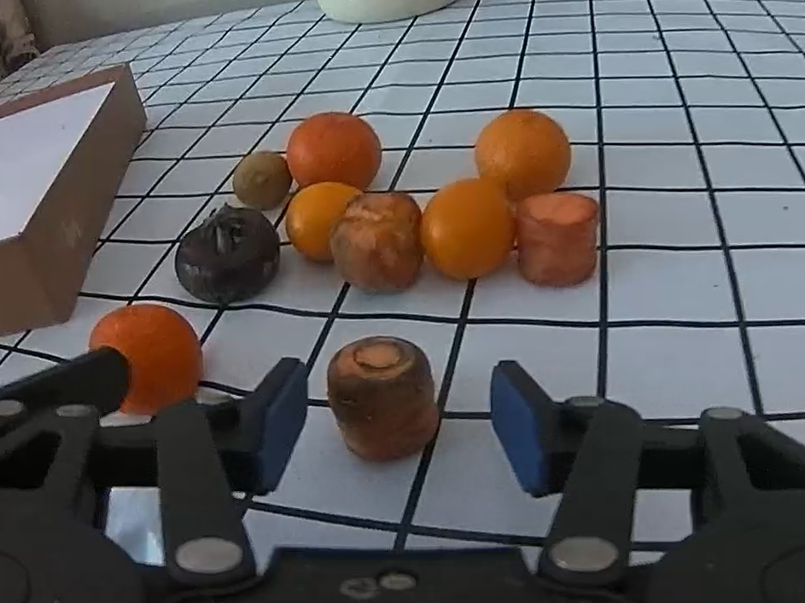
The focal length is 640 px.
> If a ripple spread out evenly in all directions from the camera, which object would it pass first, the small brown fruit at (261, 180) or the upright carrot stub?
the upright carrot stub
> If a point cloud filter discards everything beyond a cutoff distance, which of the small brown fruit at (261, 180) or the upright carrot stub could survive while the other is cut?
the upright carrot stub
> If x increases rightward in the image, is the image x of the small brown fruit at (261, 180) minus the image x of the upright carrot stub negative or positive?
negative
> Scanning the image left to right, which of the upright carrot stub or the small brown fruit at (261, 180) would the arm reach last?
the upright carrot stub
